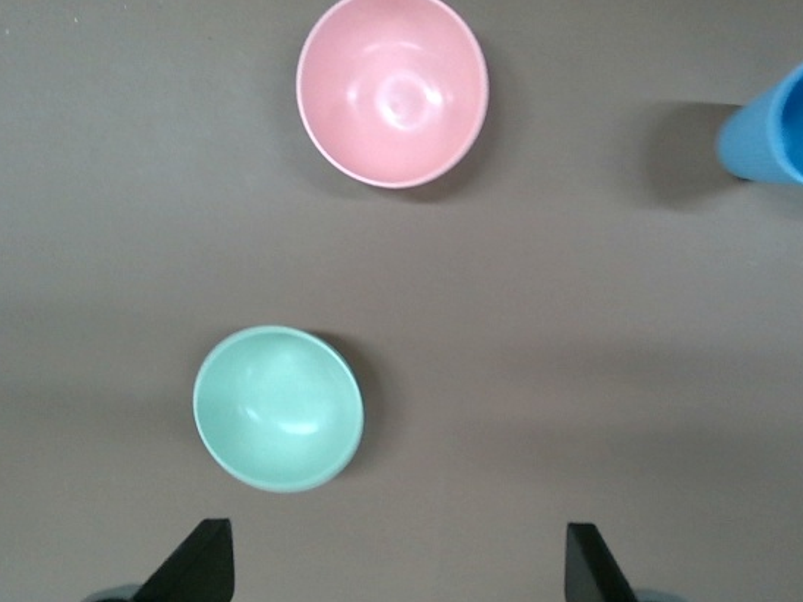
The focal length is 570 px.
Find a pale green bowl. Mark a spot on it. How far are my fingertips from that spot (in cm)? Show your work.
Where the fingertips would meet: pixel (404, 535), depth ~ 16.4 cm
Pale green bowl: pixel (277, 406), depth ~ 50.0 cm
Ahead = object depth - fingertip depth = 50.0 - 16.4 = 33.6 cm
Right of the fingertips ~ -13.4 cm
Down from the fingertips ~ 0.9 cm
Straight-line distance = sqrt(ahead**2 + right**2 + down**2) = sqrt(33.6**2 + (-13.4)**2 + 0.9**2) = 36.2 cm
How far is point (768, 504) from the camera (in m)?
0.506
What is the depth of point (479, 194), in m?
0.464
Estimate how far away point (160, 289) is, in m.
0.488
